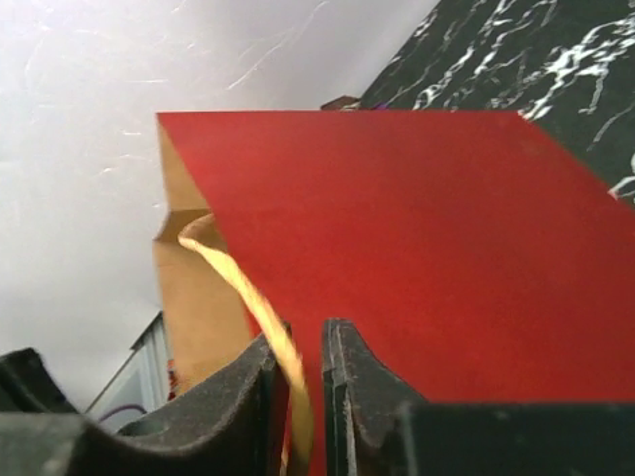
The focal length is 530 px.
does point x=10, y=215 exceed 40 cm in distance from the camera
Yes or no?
Yes.

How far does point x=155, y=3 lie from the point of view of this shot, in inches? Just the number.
24.0

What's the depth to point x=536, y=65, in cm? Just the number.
52.8

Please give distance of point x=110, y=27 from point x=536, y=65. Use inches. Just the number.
18.1

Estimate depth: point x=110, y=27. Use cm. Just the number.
61.0

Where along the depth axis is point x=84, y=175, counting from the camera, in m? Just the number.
0.696

